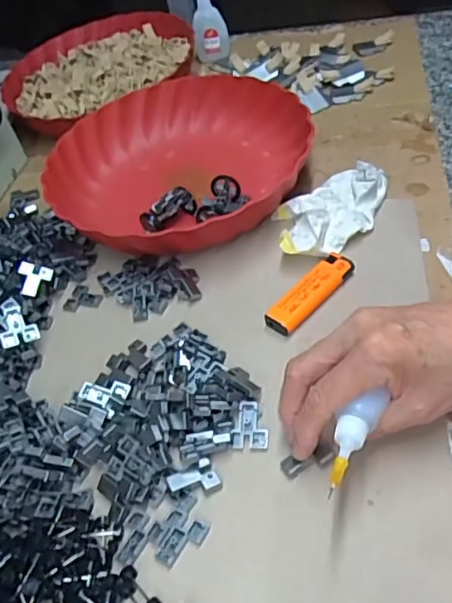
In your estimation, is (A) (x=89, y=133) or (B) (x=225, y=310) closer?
(B) (x=225, y=310)

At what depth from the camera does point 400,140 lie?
1.810 ft

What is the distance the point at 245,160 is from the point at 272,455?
332mm

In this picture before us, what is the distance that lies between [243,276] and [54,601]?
26.9 centimetres

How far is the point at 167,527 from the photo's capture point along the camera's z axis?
1.066 feet

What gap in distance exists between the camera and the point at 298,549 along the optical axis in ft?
1.004

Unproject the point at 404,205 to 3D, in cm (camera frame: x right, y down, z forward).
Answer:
(15.2, -8.2, 48.2)

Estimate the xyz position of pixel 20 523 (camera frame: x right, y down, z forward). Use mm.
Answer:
(-120, 130, 329)

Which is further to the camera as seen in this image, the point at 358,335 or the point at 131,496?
the point at 131,496

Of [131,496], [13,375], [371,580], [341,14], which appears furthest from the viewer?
[341,14]

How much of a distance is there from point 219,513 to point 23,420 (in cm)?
15.1

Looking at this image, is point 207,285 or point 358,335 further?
point 207,285

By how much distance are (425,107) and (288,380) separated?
39.7 centimetres

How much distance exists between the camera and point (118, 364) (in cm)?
41.4

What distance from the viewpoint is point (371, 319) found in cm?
30.9

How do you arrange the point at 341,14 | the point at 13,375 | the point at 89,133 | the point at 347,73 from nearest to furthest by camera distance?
the point at 13,375 → the point at 89,133 → the point at 347,73 → the point at 341,14

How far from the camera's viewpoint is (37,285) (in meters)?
0.474

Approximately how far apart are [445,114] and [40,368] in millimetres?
469

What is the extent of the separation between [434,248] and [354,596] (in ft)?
0.902

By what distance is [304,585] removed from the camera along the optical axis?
0.954 feet

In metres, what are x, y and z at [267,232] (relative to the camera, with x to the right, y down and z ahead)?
(0.036, -0.059, 0.491)

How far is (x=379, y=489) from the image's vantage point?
32.0cm

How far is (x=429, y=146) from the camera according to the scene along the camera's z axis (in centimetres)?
53.4
